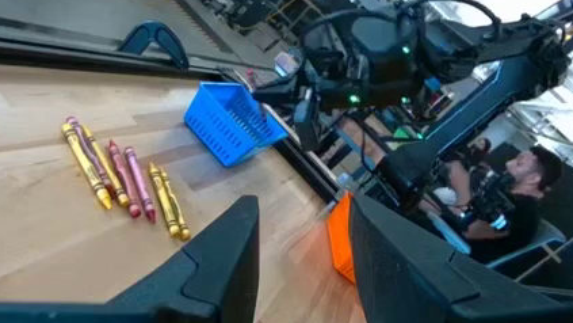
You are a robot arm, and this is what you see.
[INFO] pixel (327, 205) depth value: 77 centimetres
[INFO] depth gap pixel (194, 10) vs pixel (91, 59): 415 centimetres
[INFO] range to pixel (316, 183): 78 centimetres
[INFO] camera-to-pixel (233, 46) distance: 441 centimetres
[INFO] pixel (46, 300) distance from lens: 26 centimetres
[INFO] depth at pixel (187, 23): 436 centimetres
